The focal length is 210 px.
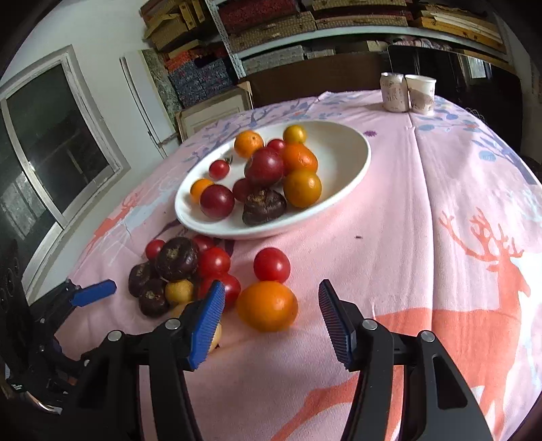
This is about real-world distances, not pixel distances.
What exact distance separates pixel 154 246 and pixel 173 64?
5.709ft

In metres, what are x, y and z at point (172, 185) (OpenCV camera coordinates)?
(-0.205, -0.096, 0.389)

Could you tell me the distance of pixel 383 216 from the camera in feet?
0.574

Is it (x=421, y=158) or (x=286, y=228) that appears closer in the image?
(x=286, y=228)

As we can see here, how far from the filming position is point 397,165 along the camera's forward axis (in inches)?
8.66

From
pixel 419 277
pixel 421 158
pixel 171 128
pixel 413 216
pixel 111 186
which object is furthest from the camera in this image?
pixel 171 128

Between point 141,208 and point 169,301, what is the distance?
0.294m

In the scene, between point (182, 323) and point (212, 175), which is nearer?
point (182, 323)

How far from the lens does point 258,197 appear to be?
0.204 metres

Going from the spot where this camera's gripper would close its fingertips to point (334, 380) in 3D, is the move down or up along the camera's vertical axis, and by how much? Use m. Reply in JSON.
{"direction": "down", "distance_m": 0.051}

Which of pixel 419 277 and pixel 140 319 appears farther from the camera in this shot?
pixel 140 319

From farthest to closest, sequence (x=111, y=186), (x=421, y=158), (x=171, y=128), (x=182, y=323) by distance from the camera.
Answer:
(x=171, y=128) → (x=111, y=186) → (x=421, y=158) → (x=182, y=323)

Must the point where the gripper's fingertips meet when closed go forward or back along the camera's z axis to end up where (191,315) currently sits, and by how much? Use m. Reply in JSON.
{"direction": "back", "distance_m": 0.046}

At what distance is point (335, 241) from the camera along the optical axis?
17.5 centimetres

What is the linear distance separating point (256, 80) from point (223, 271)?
1.335 metres

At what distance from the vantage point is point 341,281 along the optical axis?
14.6 centimetres

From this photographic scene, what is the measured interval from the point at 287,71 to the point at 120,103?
114.0cm

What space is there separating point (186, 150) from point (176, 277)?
1.708ft

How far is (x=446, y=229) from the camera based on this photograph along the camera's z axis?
0.449 feet

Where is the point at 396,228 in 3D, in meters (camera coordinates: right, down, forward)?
(0.109, -0.003, 0.160)

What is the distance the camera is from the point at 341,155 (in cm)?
24.7

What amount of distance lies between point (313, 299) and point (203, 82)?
1.671 metres

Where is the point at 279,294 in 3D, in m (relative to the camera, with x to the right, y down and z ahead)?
(0.004, 0.039, 0.127)

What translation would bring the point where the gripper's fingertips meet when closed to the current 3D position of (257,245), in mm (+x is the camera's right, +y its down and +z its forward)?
(-15, -23, 70)

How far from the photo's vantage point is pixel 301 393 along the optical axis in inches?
3.76

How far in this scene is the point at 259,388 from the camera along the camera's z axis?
0.104m

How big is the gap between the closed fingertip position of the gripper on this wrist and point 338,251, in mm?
69
